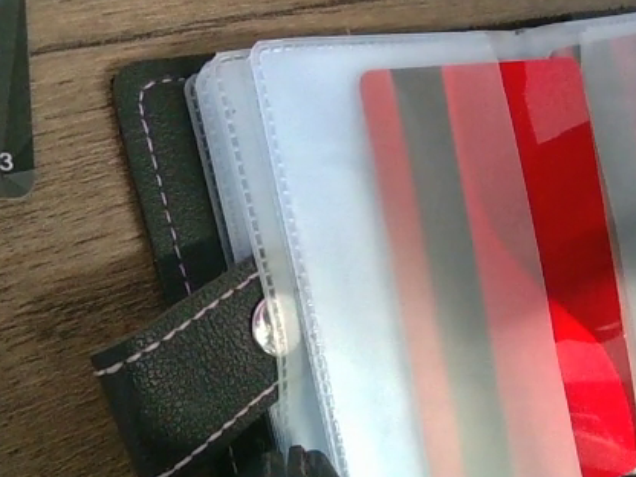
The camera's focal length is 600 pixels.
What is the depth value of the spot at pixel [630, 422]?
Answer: 12.4 cm
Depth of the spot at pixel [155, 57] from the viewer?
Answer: 9.9 cm
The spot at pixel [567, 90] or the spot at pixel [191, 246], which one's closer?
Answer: The spot at pixel [191, 246]
